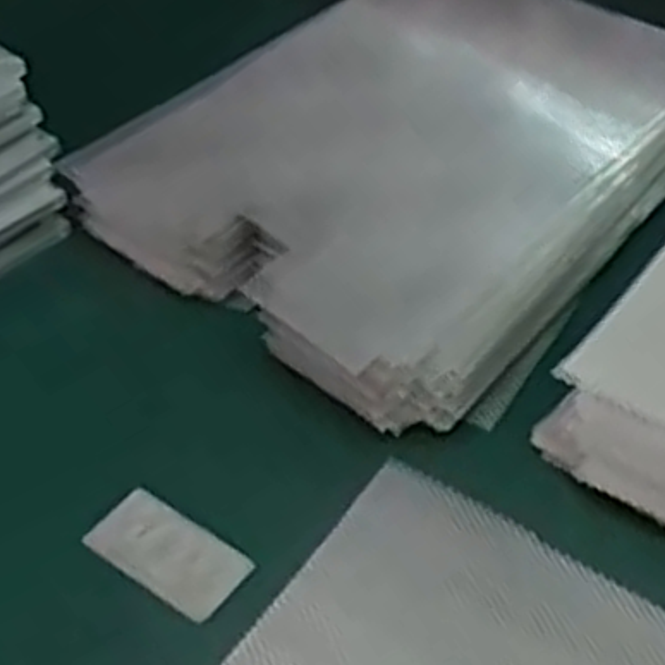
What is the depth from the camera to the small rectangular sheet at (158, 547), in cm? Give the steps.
Edge pixels: (109, 512), (229, 597)
Actual size across the line of sight ≈ 7.2 cm
Size in the image = √((229 - 109)² + (597 - 512)²) = 147 px
Focal length ≈ 1200 px
Distance from the camera = focal length · actual size / size in the image = 1200 · 7.2 / 147 = 58.8 cm
